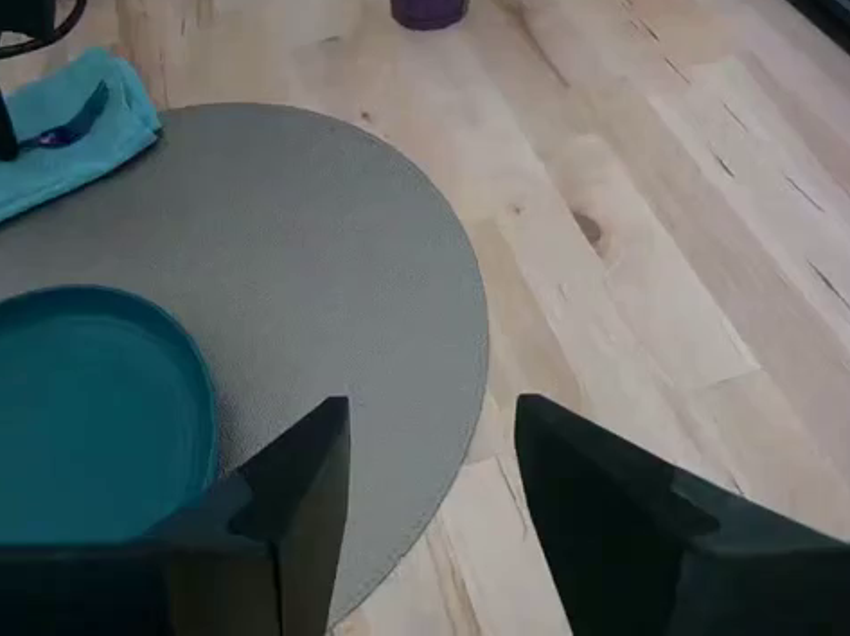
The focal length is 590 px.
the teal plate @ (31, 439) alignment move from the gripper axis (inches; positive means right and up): -8, -4
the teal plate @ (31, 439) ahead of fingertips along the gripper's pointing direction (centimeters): 17
